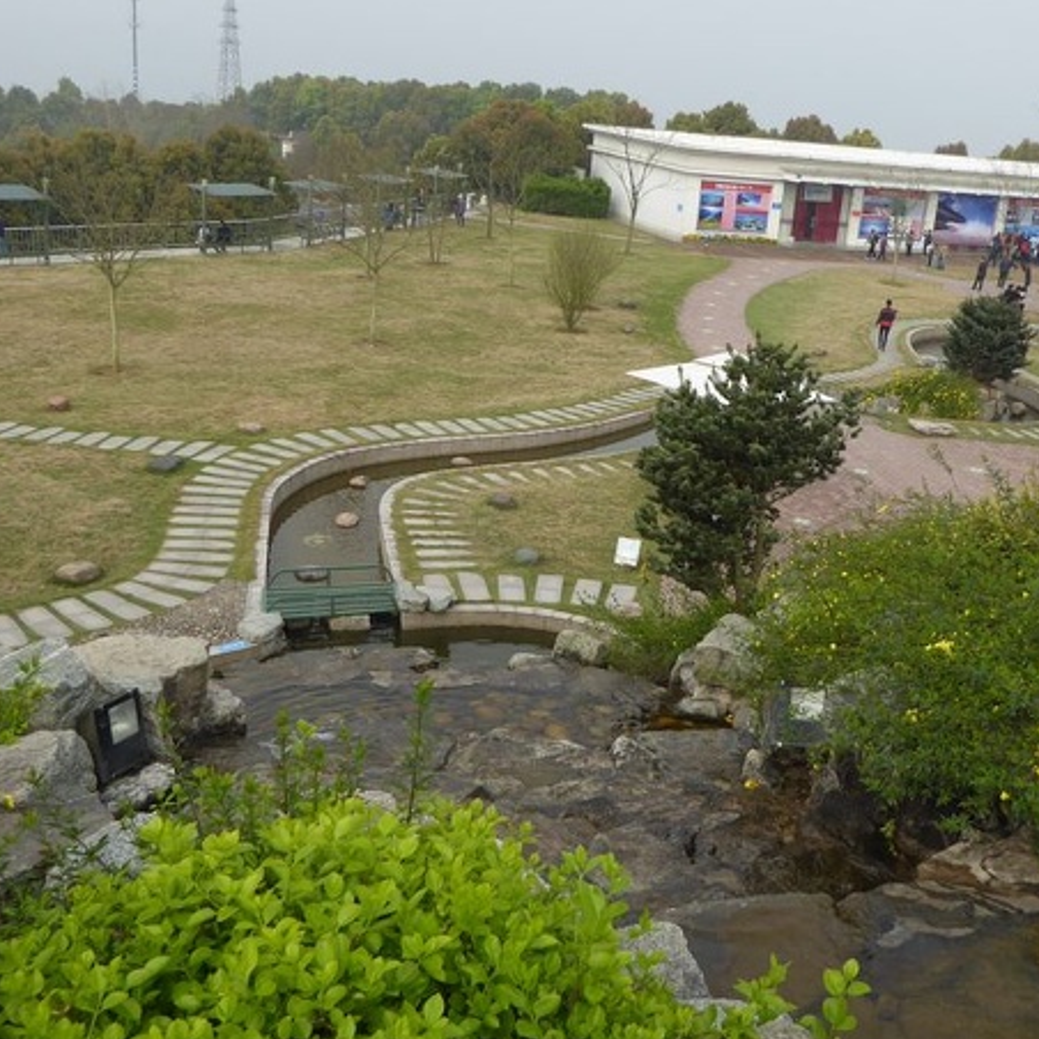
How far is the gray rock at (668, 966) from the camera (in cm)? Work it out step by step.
Endpoints: (634, 928), (701, 1001)
Physical size ≈ 36.6 cm
Size in the image = sqrt((701 - 634)^2 + (1001 - 928)^2) = 99 px
Focal length ≈ 1100 px
Distance from the camera = focal length * physical size / size in the image = 1100 * 36.6 / 99 = 406.7 cm
